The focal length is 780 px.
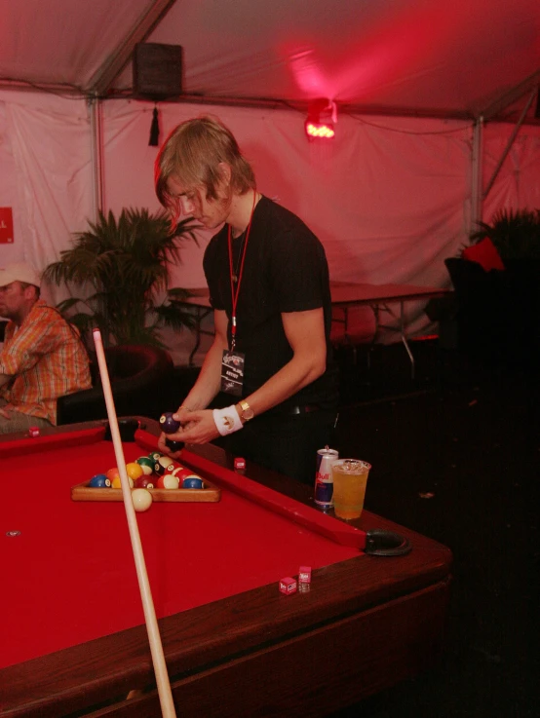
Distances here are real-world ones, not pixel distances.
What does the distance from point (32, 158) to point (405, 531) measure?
4.84 metres

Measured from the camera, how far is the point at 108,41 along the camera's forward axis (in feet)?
16.3

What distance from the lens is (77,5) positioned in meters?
4.50

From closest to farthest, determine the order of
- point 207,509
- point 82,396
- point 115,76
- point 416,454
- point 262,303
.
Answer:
point 207,509 → point 262,303 → point 82,396 → point 416,454 → point 115,76

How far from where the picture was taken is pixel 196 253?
651 centimetres

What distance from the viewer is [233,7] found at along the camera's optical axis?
4.88 meters

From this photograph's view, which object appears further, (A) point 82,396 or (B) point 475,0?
(B) point 475,0

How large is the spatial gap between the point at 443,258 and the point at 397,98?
1872 mm

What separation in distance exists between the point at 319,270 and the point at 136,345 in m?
2.34

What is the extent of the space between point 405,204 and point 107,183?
317 centimetres

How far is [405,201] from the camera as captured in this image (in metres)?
7.76

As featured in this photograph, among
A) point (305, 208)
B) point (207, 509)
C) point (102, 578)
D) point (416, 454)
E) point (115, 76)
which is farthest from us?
point (305, 208)

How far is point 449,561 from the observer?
142 cm

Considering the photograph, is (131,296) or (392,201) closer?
(131,296)

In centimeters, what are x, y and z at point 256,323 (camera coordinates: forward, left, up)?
(205, 3, 9)

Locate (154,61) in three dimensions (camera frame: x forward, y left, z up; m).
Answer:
(5.14, 0.76, 1.96)

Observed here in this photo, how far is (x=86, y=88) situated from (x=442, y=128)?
377 centimetres

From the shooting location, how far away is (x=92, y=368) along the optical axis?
428 centimetres

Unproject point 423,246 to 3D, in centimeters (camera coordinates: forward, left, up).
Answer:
(799, -157, 115)

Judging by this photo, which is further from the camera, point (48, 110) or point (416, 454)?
point (48, 110)

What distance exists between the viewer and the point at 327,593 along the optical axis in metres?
1.29

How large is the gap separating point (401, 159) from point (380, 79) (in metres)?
1.30

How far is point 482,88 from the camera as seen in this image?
7.18 m
